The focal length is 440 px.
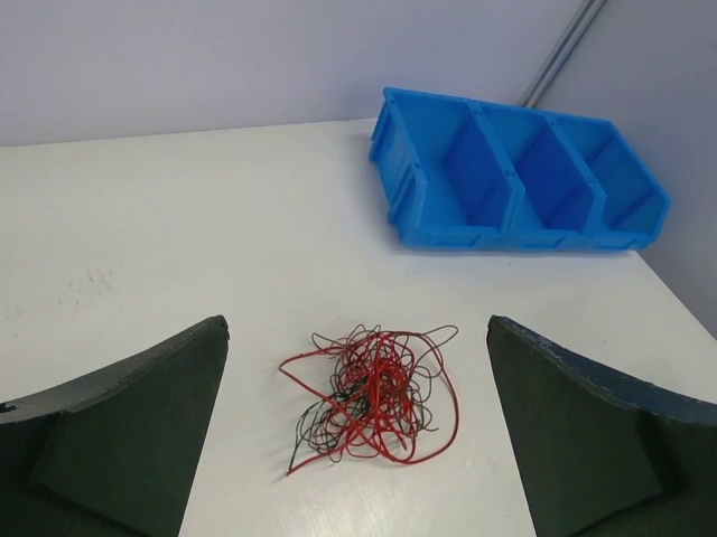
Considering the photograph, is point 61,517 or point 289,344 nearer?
point 61,517

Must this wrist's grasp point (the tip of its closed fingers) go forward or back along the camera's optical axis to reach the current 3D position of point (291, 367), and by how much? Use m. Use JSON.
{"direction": "forward", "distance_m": 0.333}

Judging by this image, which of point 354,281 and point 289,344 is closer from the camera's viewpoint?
point 289,344

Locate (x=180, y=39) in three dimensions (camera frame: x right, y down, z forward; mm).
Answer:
(-223, -291, 536)

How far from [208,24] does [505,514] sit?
2.164 ft

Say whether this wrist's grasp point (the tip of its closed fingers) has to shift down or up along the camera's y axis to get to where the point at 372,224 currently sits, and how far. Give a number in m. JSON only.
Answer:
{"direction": "up", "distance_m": 0.092}

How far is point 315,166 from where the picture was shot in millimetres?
675

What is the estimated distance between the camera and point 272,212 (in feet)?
1.968

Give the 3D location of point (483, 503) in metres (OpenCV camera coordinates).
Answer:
(0.127, 0.239, 0.456)

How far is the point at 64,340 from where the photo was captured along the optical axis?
431mm

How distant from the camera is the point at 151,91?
571mm

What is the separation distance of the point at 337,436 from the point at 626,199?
654 mm

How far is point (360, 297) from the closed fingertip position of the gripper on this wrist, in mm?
411

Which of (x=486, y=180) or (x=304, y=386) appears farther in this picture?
(x=486, y=180)

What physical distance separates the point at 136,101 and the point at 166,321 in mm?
308

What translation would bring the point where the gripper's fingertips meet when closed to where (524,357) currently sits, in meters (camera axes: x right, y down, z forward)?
(0.045, 0.005, -0.033)

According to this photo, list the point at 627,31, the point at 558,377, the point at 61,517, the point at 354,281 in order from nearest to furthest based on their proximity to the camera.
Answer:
1. the point at 61,517
2. the point at 558,377
3. the point at 354,281
4. the point at 627,31

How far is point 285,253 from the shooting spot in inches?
22.28

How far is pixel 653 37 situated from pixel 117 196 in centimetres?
87.7

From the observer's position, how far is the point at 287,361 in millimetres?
484

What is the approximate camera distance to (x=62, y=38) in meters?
0.479

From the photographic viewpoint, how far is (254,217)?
58.6 centimetres

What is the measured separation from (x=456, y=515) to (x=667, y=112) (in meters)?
0.738

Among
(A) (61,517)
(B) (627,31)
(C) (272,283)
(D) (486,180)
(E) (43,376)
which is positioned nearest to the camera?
(A) (61,517)

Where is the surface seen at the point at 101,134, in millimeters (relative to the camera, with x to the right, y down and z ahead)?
(-350, -190, 586)

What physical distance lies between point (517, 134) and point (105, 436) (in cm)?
81.0

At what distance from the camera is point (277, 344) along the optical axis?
0.493 meters
